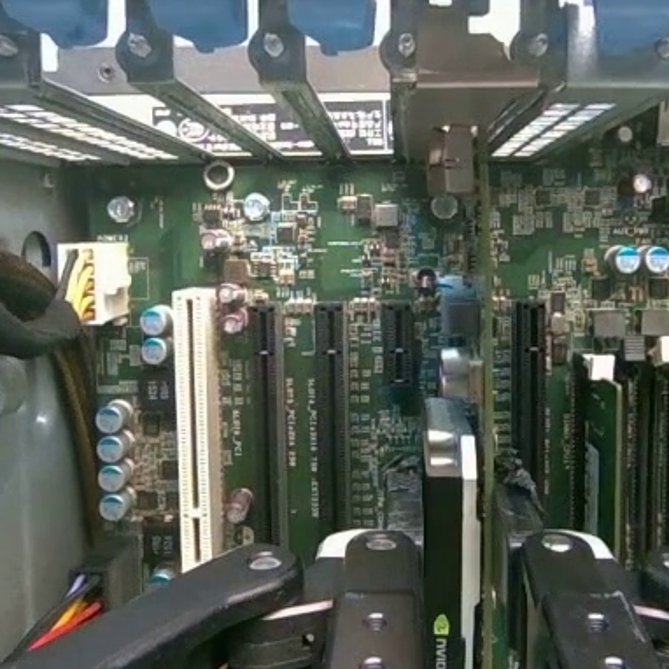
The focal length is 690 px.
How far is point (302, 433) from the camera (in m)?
0.218
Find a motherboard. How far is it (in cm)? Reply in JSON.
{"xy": [337, 289], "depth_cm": 21.7}
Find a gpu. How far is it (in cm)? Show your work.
Position in the image: (454, 549)
Endpoints: (424, 537), (478, 537)
Span in the image = 478 - 424 = 54 px
Actual span ≈ 1.2 cm
Distance = focal length · actual span / span in the image = 690 · 1.2 / 54 = 15.3 cm
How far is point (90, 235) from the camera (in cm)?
21.3
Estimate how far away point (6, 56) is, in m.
0.104
